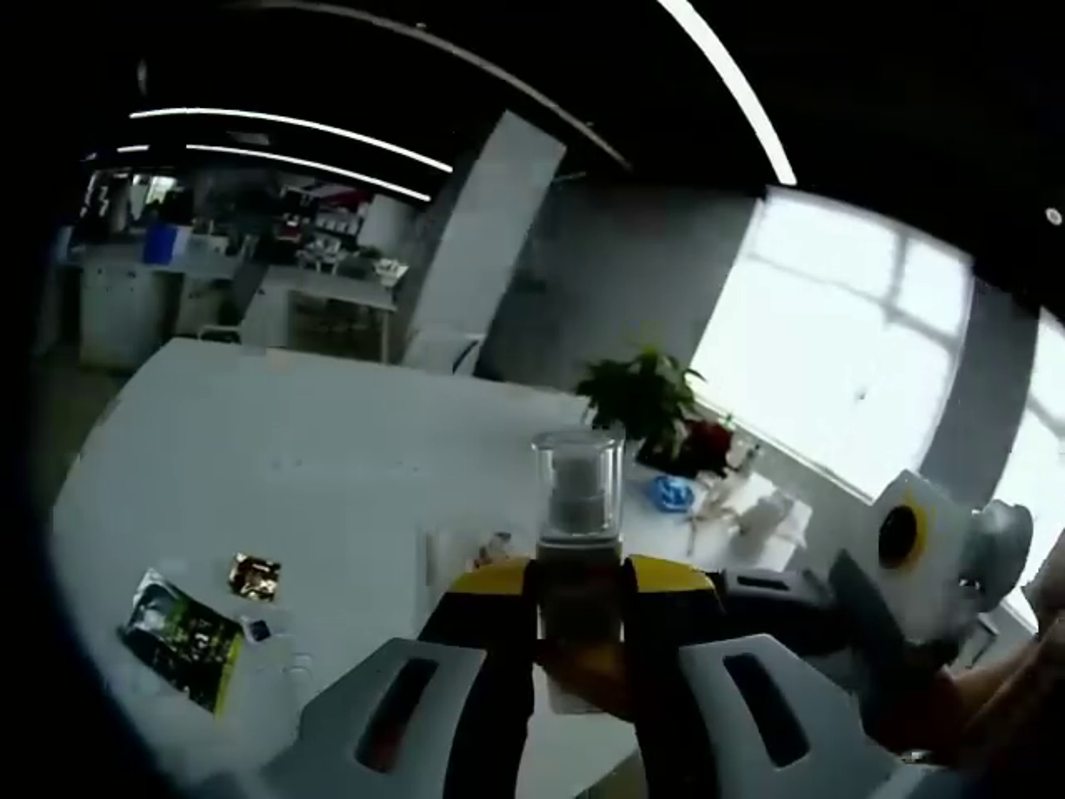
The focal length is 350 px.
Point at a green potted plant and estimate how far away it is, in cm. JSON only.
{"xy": [641, 395], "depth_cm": 96.3}
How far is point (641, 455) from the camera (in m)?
1.12
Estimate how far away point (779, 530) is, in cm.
97.3
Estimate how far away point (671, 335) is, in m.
2.44
